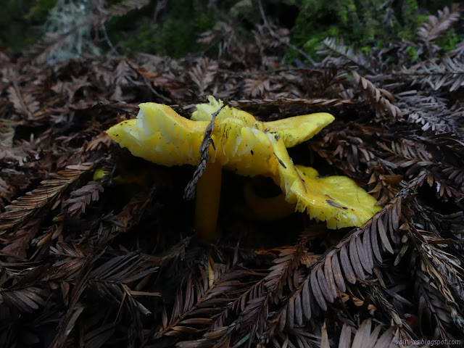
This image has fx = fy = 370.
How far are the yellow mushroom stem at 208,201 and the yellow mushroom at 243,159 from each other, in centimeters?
2.0 centimeters

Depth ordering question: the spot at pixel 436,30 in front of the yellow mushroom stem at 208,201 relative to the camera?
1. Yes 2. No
2

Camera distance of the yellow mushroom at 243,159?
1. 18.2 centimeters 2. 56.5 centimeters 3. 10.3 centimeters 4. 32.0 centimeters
3

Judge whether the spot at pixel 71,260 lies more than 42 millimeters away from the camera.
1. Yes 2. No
1

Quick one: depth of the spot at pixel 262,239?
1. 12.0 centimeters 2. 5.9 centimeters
1

